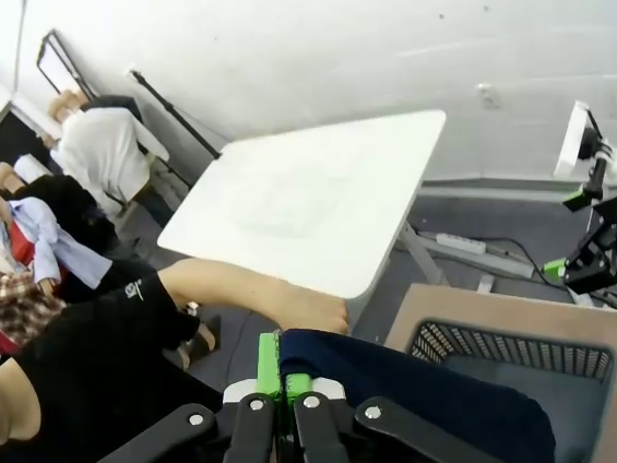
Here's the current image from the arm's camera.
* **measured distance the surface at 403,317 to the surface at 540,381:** 0.28 m
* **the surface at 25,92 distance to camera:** 4.03 m
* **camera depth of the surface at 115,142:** 2.53 m
